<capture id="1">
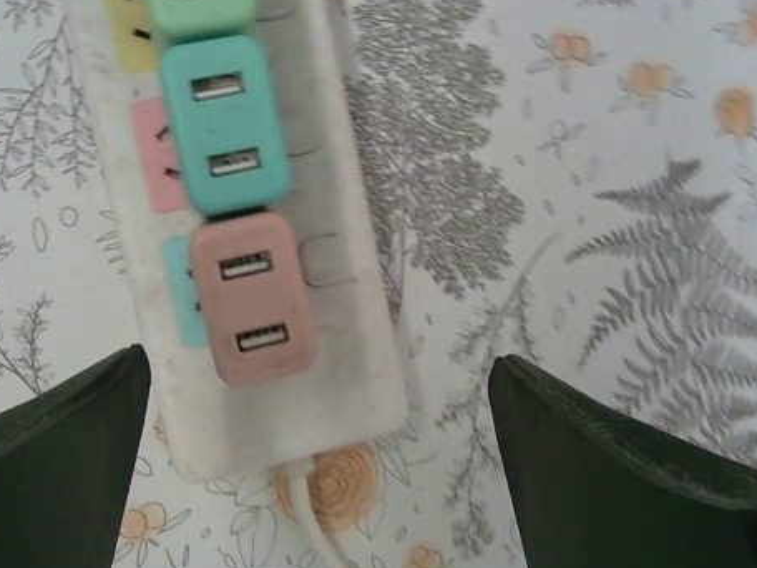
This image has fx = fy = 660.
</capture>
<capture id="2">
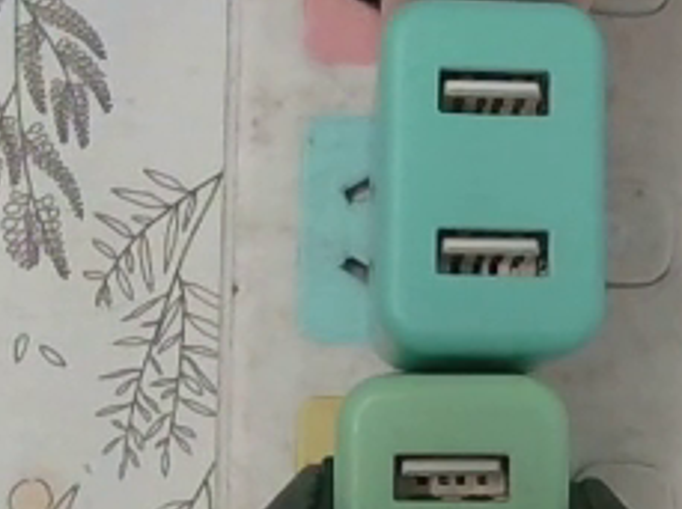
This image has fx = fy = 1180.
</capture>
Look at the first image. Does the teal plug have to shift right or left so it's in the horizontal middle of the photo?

right

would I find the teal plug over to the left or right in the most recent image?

right

